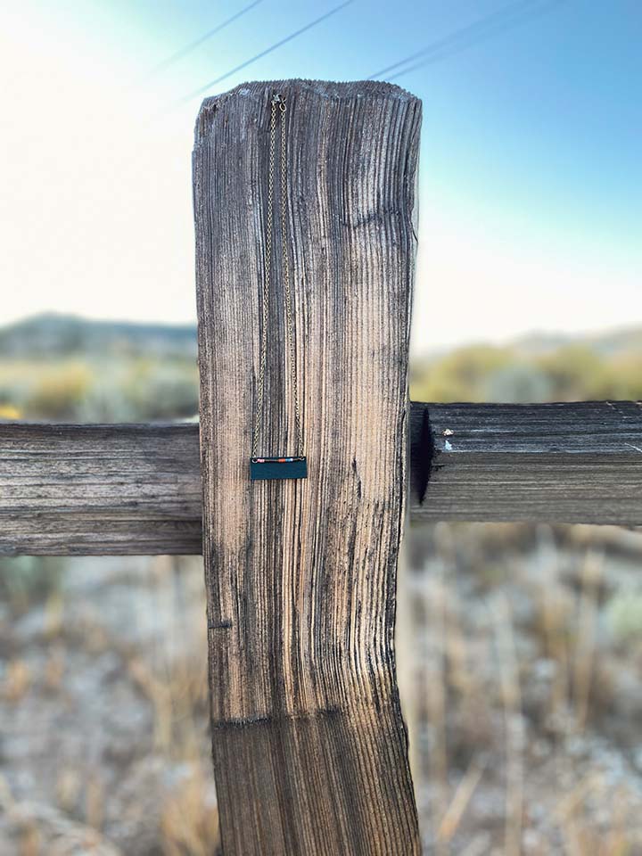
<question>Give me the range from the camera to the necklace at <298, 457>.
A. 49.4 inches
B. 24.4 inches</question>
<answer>B</answer>
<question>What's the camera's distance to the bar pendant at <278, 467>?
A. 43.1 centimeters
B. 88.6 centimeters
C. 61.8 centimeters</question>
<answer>C</answer>
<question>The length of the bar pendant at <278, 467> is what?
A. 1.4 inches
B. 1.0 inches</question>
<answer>A</answer>
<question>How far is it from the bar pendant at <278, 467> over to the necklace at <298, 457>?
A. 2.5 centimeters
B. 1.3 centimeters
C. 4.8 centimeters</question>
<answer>B</answer>
